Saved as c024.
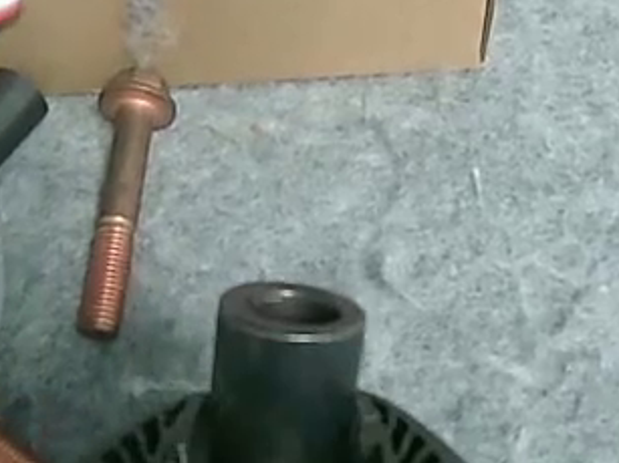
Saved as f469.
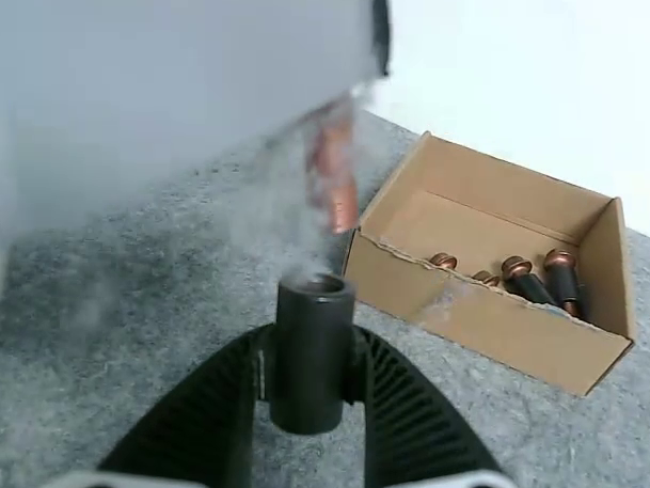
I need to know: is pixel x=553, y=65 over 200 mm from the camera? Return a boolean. True
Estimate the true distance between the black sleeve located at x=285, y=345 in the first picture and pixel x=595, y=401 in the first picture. 120 mm.
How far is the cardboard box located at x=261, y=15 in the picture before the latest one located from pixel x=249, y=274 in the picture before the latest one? 68 mm.
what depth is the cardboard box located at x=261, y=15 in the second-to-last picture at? 238 mm.
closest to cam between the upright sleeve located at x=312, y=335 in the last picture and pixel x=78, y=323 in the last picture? The upright sleeve located at x=312, y=335 in the last picture.
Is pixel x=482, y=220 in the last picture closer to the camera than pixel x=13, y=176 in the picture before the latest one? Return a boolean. False
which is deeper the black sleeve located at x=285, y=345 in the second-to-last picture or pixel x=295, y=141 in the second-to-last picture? Pixel x=295, y=141 in the second-to-last picture.
